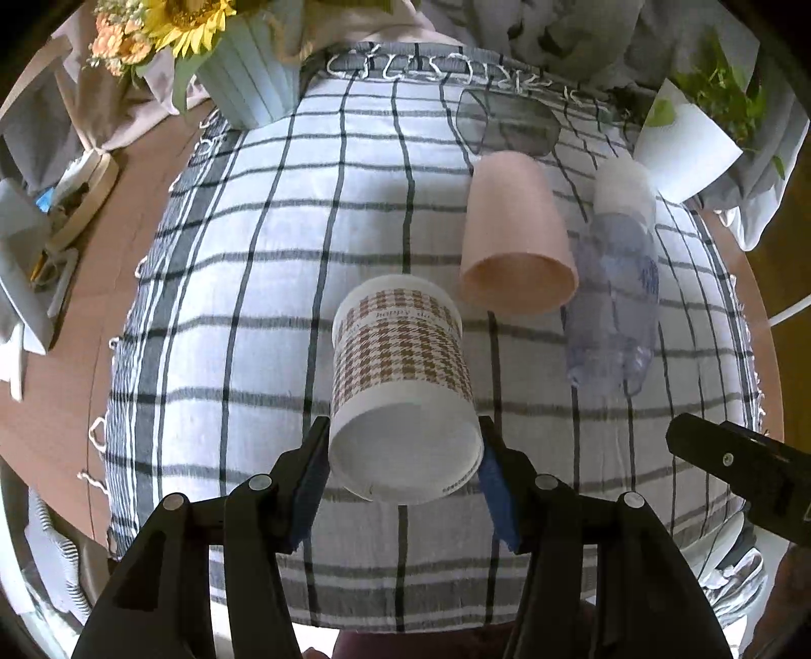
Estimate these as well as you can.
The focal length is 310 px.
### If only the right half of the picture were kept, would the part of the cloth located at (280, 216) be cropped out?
Yes.

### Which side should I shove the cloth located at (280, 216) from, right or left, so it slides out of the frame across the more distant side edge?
Left.

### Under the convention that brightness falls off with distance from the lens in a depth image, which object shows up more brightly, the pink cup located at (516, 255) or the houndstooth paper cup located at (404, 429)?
The houndstooth paper cup.

